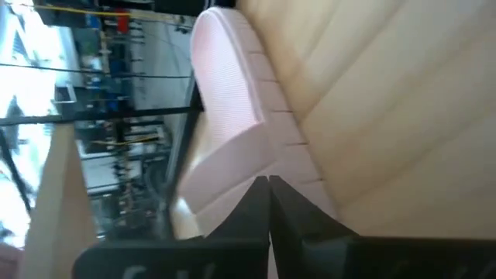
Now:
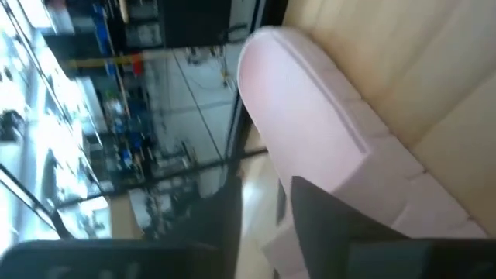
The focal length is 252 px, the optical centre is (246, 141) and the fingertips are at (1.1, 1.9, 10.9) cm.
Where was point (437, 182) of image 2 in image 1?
[307, 152]
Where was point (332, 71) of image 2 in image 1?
[258, 55]
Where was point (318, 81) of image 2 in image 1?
[242, 60]
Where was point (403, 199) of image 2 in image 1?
[273, 158]
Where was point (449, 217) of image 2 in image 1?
[305, 176]
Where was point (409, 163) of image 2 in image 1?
[292, 134]
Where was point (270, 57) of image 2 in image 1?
[215, 34]
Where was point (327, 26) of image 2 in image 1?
[262, 15]
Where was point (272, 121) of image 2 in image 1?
[211, 90]
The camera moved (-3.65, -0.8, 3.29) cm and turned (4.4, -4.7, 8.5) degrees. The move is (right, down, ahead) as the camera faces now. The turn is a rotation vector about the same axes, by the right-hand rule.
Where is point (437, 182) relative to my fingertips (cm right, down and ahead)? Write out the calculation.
Same point in image 1: (307, 152)
Lens distortion: small
Corrected for the turn = (307, 152) rotated by (-4.4, 4.7, -8.5) degrees = (332, 161)
Shift in x = 332 − 437 = -105 px
Pixels from centre = 332 − 246 = 86 px
Depth = (focal length × move right − pixels from centre × move ahead) ÷ shift = (252 × (-3.65) − 86 × 3.29) ÷ (-105) = (-919.8 − 282.94) ÷ (-105) = -1202.74 ÷ (-105) = 11.5 cm
Right of the camera ≈ 8.9 cm
Down from the camera ≈ 1.9 cm
From the fingertips = (right, down, depth) − fingertips = (8.9, 1.9, 11.5) − (1.1, 1.9, 10.9) = (7.8, 0.0, 0.6) cm
Is that point where the fingertips would close? no
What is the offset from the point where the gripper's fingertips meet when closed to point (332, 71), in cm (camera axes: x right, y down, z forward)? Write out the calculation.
Same point in image 1: (258, 55)
Lens distortion: small
Corrected for the turn = (258, 55) rotated by (-4.4, 4.7, -8.5) degrees = (267, 73)
Shift in x = 267 − 332 = -65 px
Pixels from centre = 267 − 246 = 21 px
Depth = (focal length × move right − pixels from centre × move ahead) ÷ shift = (252 × (-3.65) − 21 × 3.29) ÷ (-65) = (-919.8 − 69.09) ÷ (-65) = -988.89 ÷ (-65) = 15.2 cm
Right of the camera = (x − centre x) × depth ÷ focal length = (332 − 246) × 15.2 ÷ 252 = 5.2 cm
Down from the camera = (y − centre y) × depth ÷ focal length = (71 − 141) × 15.2 ÷ 252 = -4.2 cm
From the fingertips = (right, down, depth) − fingertips = (5.2, -4.2, 15.2) − (1.1, 1.9, 10.9) = (4.1, -6.1, 4.3) cm
Is that point where the fingertips would close? no
